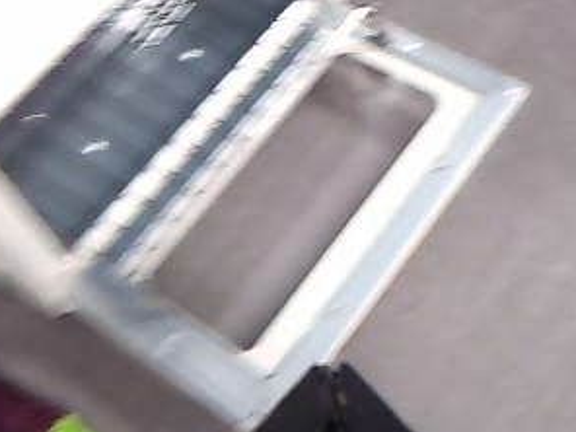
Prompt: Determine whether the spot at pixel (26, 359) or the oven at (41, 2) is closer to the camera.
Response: The oven at (41, 2).

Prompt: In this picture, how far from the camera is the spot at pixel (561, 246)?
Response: Approx. 572 millimeters.

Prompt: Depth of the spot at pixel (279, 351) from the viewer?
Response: Approx. 518 millimeters.

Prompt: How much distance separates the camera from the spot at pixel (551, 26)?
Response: Approx. 655 millimeters.

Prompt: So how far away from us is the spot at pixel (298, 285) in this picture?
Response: Approx. 583 millimeters.

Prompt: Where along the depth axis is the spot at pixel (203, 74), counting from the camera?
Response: Approx. 621 millimeters.

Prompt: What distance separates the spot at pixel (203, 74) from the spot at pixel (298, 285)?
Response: Approx. 164 millimeters.

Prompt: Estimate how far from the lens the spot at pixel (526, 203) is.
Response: Approx. 591 millimeters.

